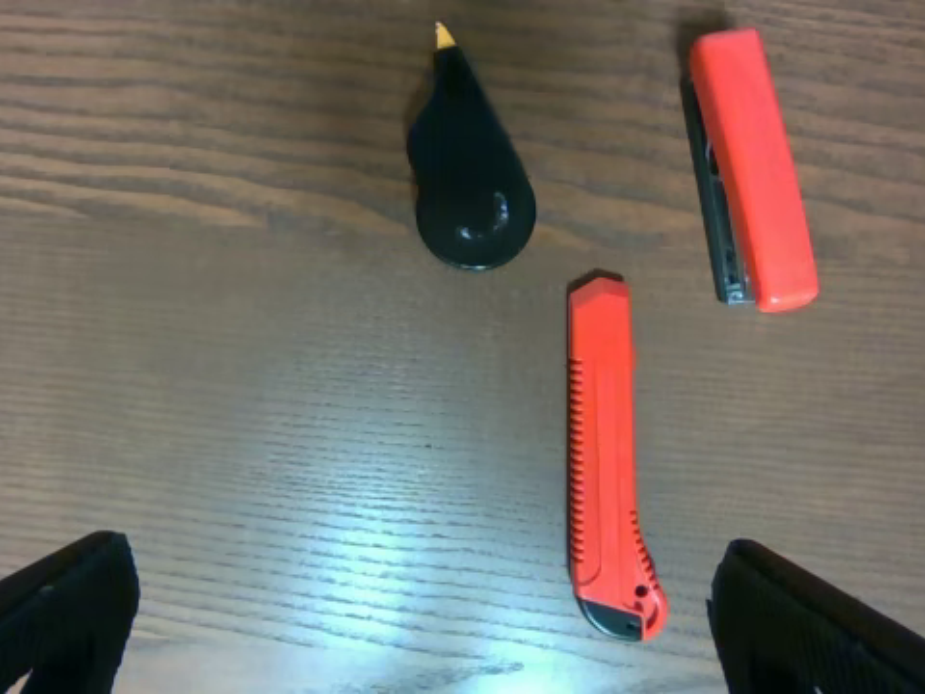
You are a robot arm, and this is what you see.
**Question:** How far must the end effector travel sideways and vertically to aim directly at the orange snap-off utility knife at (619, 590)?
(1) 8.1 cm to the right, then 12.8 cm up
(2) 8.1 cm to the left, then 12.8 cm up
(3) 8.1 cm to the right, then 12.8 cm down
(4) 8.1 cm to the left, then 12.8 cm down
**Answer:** 3

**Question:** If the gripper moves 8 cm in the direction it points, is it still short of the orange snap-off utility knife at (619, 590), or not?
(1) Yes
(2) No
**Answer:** 1

